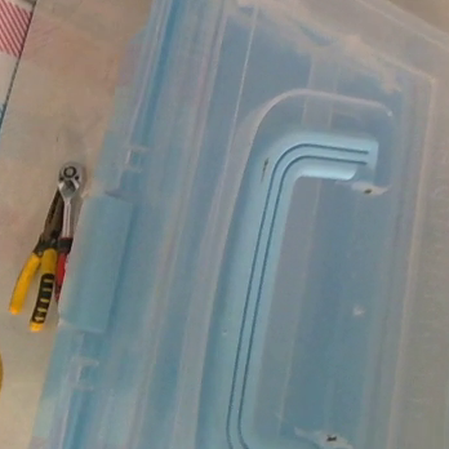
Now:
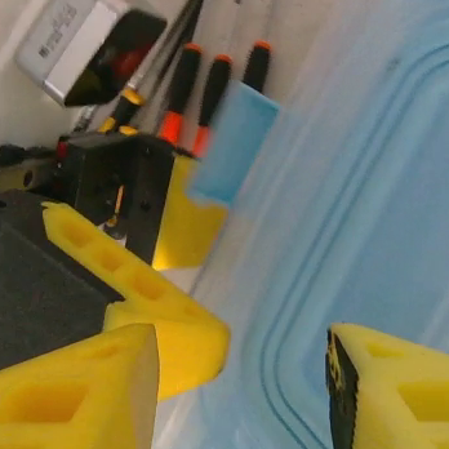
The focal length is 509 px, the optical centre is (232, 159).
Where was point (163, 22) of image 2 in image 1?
moved
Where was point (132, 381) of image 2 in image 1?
on the gripper
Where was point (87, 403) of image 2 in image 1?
on the gripper
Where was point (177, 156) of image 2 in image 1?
moved
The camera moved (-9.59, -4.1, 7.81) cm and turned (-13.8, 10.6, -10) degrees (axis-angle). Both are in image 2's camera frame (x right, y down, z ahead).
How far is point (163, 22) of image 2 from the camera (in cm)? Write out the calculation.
Same point in image 1: it moved, so can't triangulate
Estimated depth ≈ 19.2 cm
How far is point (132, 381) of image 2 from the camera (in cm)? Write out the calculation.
Same point in image 1: it moves with the camera, so can't triangulate
Estimated depth ≈ 7.4 cm
